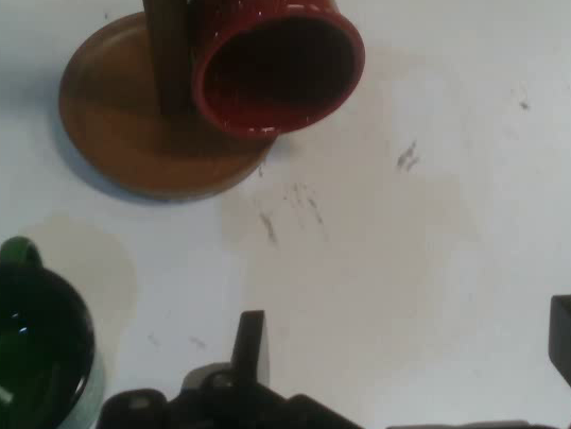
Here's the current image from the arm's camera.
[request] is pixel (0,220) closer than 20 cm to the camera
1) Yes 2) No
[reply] 2)
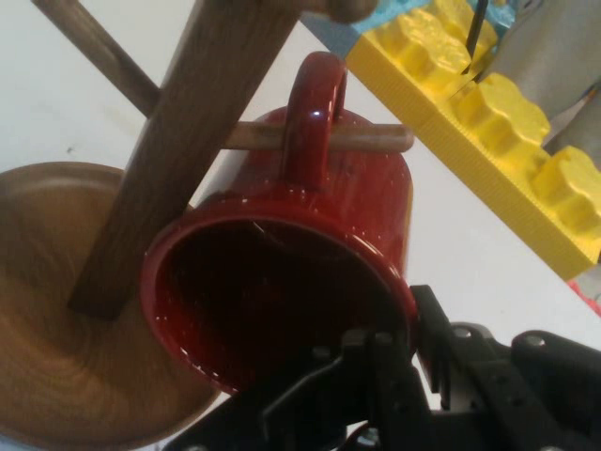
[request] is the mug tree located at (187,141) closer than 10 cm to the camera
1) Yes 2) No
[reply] 2)
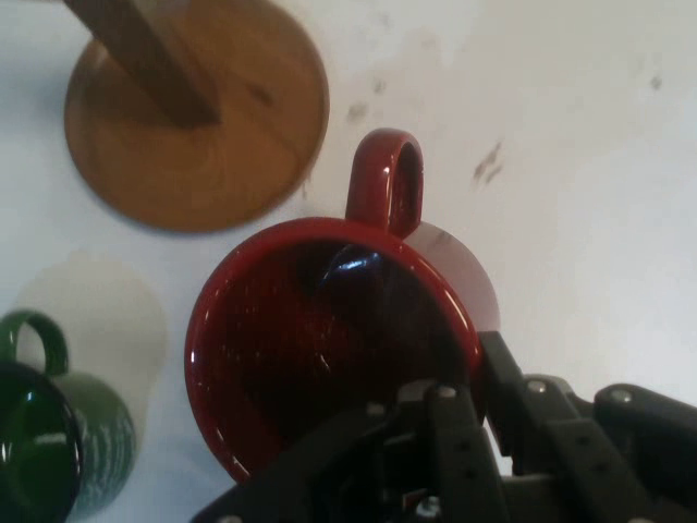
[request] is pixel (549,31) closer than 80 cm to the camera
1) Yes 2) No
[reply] 1)
